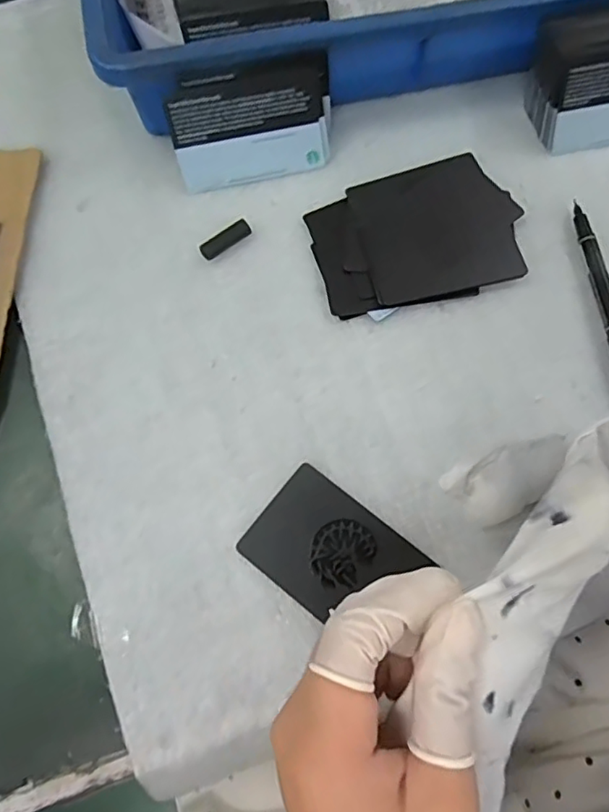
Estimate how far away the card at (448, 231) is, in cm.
33.4
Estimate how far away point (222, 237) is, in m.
0.326
